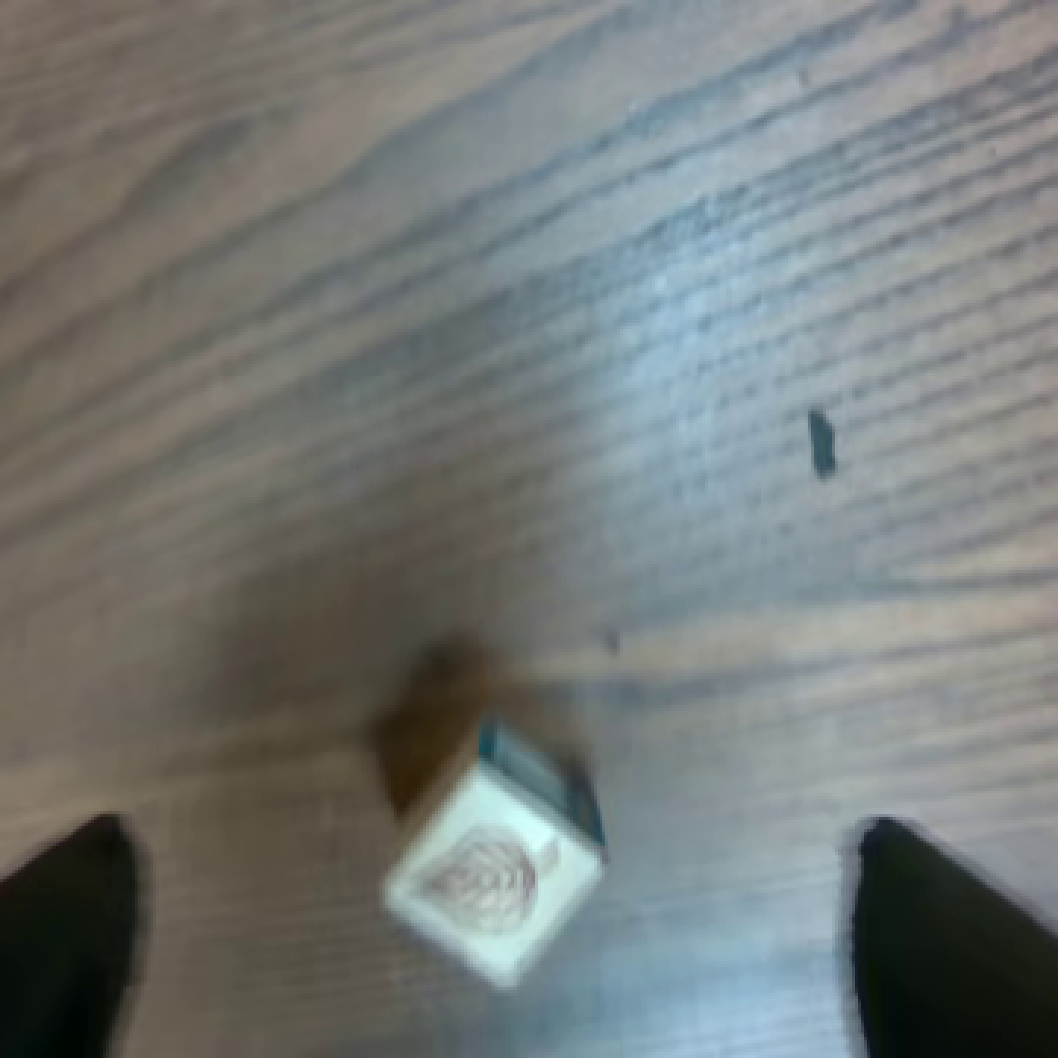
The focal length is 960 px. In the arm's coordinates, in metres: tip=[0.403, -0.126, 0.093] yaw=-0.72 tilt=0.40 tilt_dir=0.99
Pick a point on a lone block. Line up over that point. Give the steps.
Lone block: pixel (495, 862)
Going straight down, the gripper lands at: (506, 665)
Offset right in the image ≈ -0.001 m
Offset up in the image ≈ -0.029 m
Image right, in the arm's axes = (cos(yaw), sin(yaw)) = (cos(-0.72), sin(-0.72)) = (0.752, -0.659)
Image up, in the arm's axes = (-sin(yaw), cos(yaw)) = (0.659, 0.752)
Move = offset right × image right + offset up × image up = -0.001 × (0.752, -0.659) + (-0.029) × (0.659, 0.752) = (-0.020, -0.021) m
Goal = tip + move = (0.403, -0.126) + (-0.020, -0.021) = (0.383, -0.147) m
Distance to move = √((-0.020)² + (-0.021)²) = 0.029 m
Lined up to begin with (within 0.02 m)? 0.029 ≥ 0.02, so no
